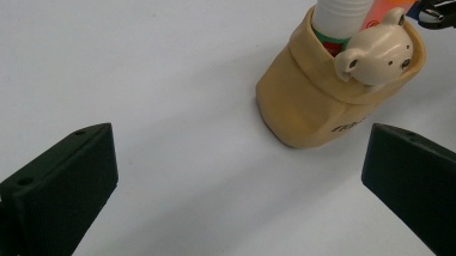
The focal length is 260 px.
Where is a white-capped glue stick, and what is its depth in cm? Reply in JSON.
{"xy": [345, 1], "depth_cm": 12.0}
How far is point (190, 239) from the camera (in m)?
0.153
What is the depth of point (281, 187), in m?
0.179
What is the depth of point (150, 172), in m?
0.166
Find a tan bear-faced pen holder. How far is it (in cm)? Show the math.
Location: (312, 104)
Opposite edges: (296, 28), (372, 112)
Span in pixels = √((372 − 296)² + (112 − 28)²) = 113 px
Real span ≈ 7.0 cm
Depth = focal length × real span ÷ span in pixels = 260 × 7.0 ÷ 113 = 16.1 cm
